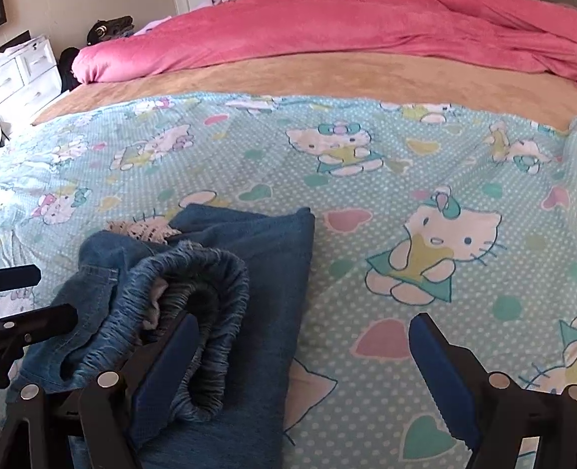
Operator: Give me the depth of the pants @ [232, 357].
Robot: Estimated at 155 mm.
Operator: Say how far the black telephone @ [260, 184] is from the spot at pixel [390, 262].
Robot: I can't tell, because I don't see any black telephone.
